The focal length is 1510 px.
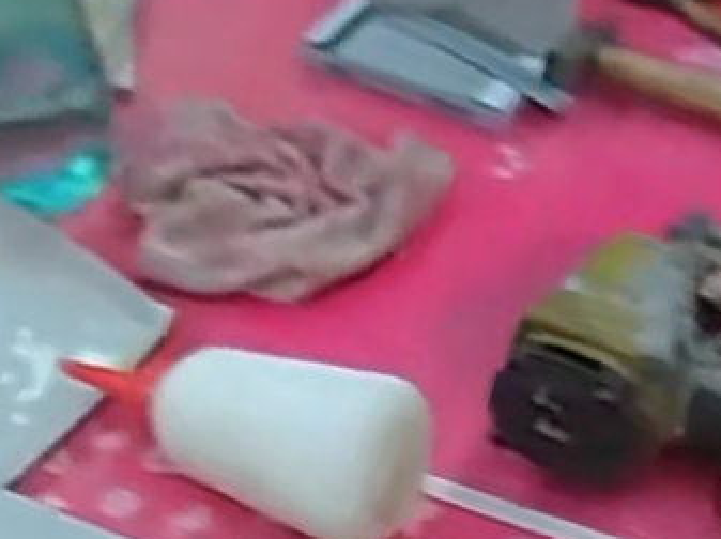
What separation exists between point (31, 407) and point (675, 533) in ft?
0.87

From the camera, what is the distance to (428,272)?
0.68 meters

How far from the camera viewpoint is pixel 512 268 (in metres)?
0.69

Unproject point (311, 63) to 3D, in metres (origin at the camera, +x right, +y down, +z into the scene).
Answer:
(-0.026, -0.109, 0.807)

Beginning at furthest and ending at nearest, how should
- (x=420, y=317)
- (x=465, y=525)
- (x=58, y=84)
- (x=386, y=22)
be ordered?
(x=386, y=22), (x=58, y=84), (x=420, y=317), (x=465, y=525)

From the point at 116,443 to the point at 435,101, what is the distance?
10.54 inches

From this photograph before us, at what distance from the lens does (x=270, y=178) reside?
71.6cm

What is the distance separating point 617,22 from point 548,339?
329 millimetres

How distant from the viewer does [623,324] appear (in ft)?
1.84

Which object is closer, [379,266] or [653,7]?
[379,266]

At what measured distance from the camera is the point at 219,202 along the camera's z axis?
69.7 cm

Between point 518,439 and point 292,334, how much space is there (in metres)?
0.13

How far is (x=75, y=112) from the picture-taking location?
0.75 metres

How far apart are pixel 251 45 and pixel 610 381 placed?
381 millimetres

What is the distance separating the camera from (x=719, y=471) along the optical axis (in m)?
0.57

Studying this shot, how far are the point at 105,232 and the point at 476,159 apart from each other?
187 mm

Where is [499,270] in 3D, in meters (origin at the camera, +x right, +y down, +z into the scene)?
(0.063, 0.001, 0.691)

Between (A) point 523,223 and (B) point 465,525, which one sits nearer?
(B) point 465,525

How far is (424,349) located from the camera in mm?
651

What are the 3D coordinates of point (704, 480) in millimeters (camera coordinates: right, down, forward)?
(131, 80, 570)

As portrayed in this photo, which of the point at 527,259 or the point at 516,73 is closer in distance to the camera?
the point at 527,259

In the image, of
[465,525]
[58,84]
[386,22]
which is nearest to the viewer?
[465,525]

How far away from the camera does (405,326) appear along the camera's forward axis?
0.66 metres
